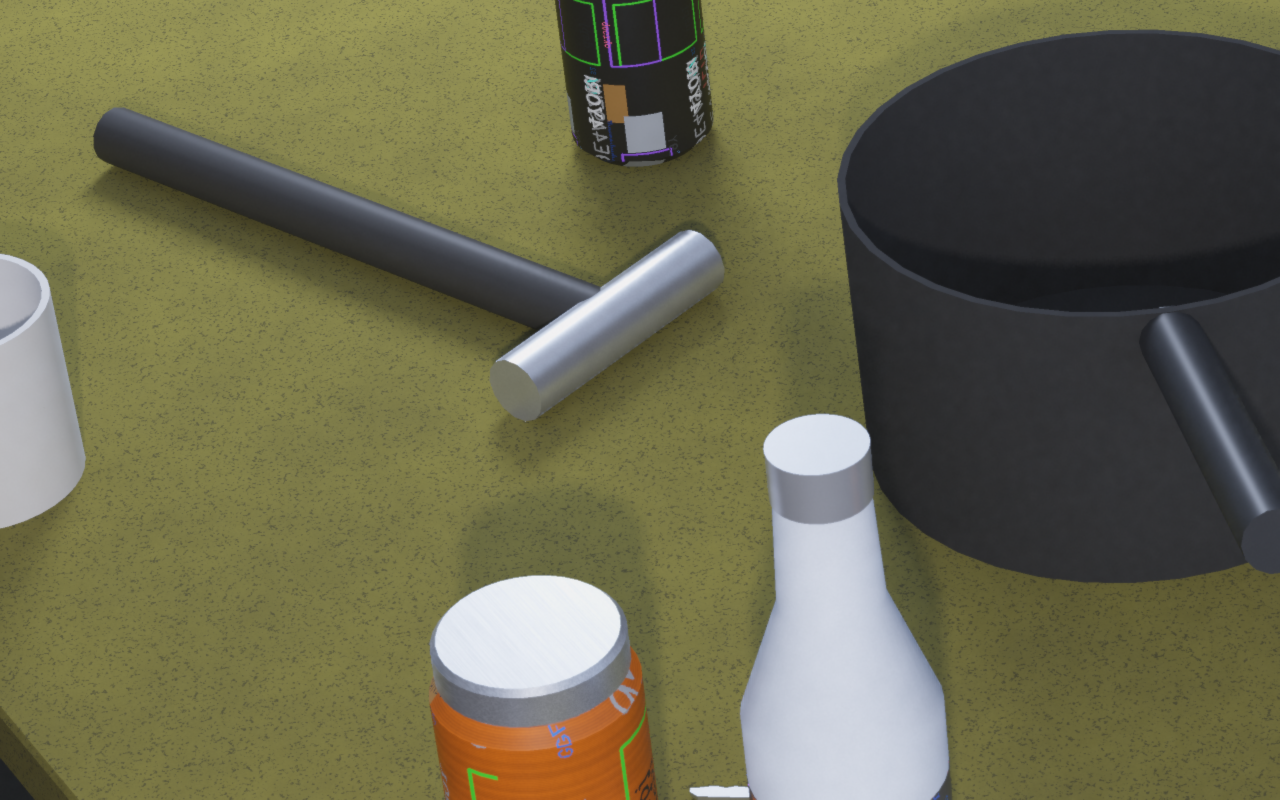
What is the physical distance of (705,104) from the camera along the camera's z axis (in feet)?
5.88

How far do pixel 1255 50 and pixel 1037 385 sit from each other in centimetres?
19.6

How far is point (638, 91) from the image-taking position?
5.793 feet

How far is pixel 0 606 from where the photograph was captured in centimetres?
157.5

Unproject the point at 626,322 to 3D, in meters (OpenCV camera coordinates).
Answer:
(-0.005, -0.030, 1.656)

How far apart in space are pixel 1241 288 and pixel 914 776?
47.0cm

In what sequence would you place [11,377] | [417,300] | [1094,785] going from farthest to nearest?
[417,300]
[11,377]
[1094,785]

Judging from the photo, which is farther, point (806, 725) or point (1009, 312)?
point (1009, 312)

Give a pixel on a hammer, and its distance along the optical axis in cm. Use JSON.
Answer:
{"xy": [437, 258], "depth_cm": 170.7}

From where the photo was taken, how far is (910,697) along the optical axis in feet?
4.03

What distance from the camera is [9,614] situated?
1.57m

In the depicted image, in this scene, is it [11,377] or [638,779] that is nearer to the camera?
[638,779]

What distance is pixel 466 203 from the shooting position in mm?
1782

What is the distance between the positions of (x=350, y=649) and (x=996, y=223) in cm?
31.1

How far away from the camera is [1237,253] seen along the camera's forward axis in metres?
1.65

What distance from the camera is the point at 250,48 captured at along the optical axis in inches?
75.39

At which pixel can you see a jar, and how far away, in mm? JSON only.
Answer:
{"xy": [539, 696], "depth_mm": 1265}

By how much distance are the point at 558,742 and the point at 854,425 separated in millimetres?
145

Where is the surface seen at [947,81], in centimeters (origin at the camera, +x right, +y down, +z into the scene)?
(11.6, -12.0, 160.3)
